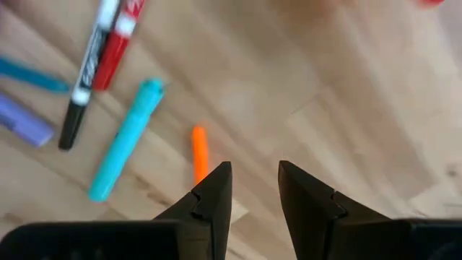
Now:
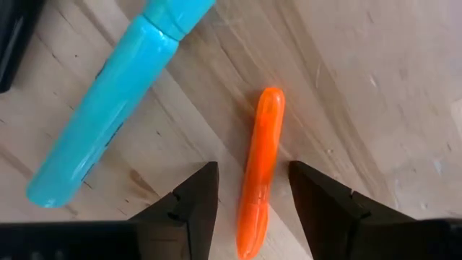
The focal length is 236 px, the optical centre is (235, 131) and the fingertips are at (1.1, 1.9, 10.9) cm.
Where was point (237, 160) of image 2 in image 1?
[191, 162]
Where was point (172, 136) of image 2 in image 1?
[157, 155]
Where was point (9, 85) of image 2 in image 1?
[72, 145]
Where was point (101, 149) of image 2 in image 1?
[120, 169]
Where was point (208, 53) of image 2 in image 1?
[164, 115]
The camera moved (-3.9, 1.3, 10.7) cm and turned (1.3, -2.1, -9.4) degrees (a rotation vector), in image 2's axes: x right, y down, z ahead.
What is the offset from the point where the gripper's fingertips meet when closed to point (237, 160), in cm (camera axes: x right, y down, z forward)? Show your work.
In image 1: (191, 162)
Lens distortion: small
Corrected for the turn = (191, 162) rotated by (-1.3, 2.1, 9.4) degrees = (195, 160)
Shift in x = 195 − 237 = -42 px
Pixels from centre = 195 − 235 = -40 px
Depth = (focal length × move right − pixels from centre × move ahead) ÷ shift = (236 × (-3.9) − (-40) × 10.7) ÷ (-42) = (-920.4 − (-428)) ÷ (-42) = -492.4 ÷ (-42) = 11.7 cm
Right of the camera = (x − centre x) × depth ÷ focal length = (237 − 235) × 11.7 ÷ 236 = 0.1 cm
Down from the camera = (y − centre y) × depth ÷ focal length = (160 − 131) × 11.7 ÷ 236 = 1.4 cm
From the fingertips = (right, down, depth) − fingertips = (0.1, 1.4, 11.7) − (1.1, 1.9, 10.9) = (-1.0, -0.5, 0.8) cm
If I closed now, would that point be between the fingertips? maybe
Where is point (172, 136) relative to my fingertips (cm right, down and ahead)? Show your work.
In image 1: (157, 155)
Lens distortion: small
Corrected for the turn = (157, 155) rotated by (-1.3, 2.1, 9.4) degrees = (163, 148)
Shift in y = 148 − 136 = 12 px
Pixels from centre = 148 − 131 = 17 px
Depth = (focal length × move down − pixels from centre × move ahead) ÷ shift = (236 × 1.3 − 17 × 10.7) ÷ 12 = (306.8 − 181.9) ÷ 12 = 124.9 ÷ 12 = 10.4 cm
Right of the camera = (x − centre x) × depth ÷ focal length = (172 − 235) × 10.4 ÷ 236 = -2.8 cm
Down from the camera = (y − centre y) × depth ÷ focal length = (136 − 131) × 10.4 ÷ 236 = 0.2 cm
From the fingertips = (right, down, depth) − fingertips = (-2.8, 0.2, 10.4) − (1.1, 1.9, 10.9) = (-3.9, -1.7, -0.5) cm
If I closed now, would that point be between the fingertips? maybe
